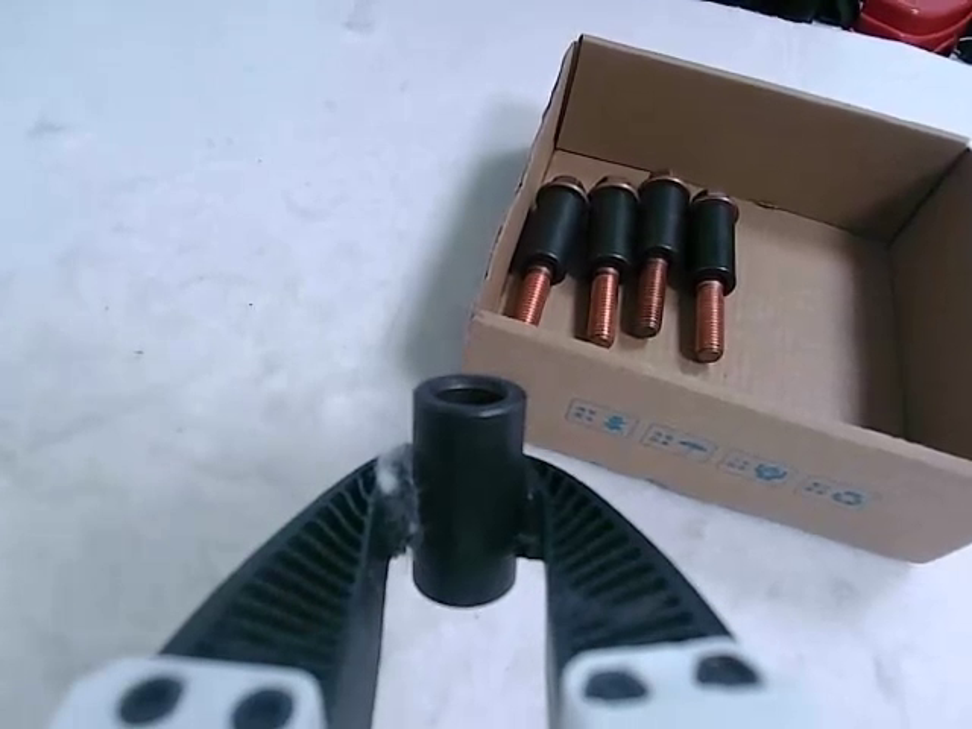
> How far back from the lens is the cardboard box at pixel (x=716, y=441)? No need to be exact. Answer in a sentence.
The cardboard box at pixel (x=716, y=441) is at a depth of 18 cm.
> How long is the black sleeve at pixel (x=467, y=486)? No need to be exact. Answer in a sentence.
Along its longest axis, the black sleeve at pixel (x=467, y=486) measures 4 cm.
> Any idea how far the black sleeve at pixel (x=467, y=486) is from the cardboard box at pixel (x=716, y=441)? No need to be exact. Answer in a sentence.
The Euclidean distance from the black sleeve at pixel (x=467, y=486) to the cardboard box at pixel (x=716, y=441) measures 9 cm.
> How far is the black sleeve at pixel (x=467, y=486) from where the picture was taken? No need to be exact. Answer in a sentence.
The black sleeve at pixel (x=467, y=486) sits 12 cm from the camera.
> What's the minimum gripper opening that fits around the black sleeve at pixel (x=467, y=486)? No need to be exact. Answer in a sentence.
Width-wise, the black sleeve at pixel (x=467, y=486) comes in at 2 cm.
